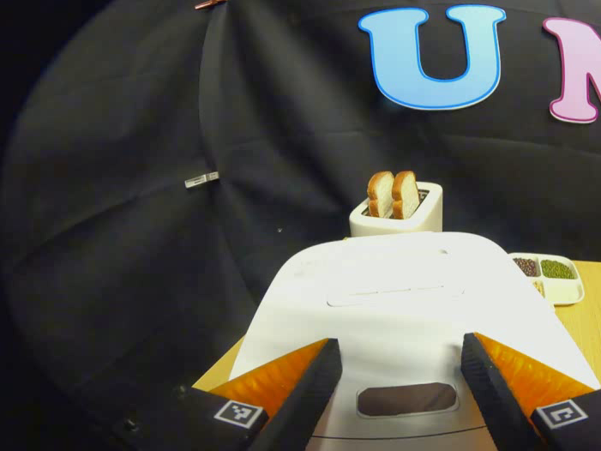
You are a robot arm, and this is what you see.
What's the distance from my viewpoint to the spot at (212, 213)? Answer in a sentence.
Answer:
That's 81.4 cm.
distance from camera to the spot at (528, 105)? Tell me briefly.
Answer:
Somewhere near 34.0 cm.
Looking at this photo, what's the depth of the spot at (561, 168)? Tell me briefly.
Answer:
About 34.4 cm.
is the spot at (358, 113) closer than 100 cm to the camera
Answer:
Yes
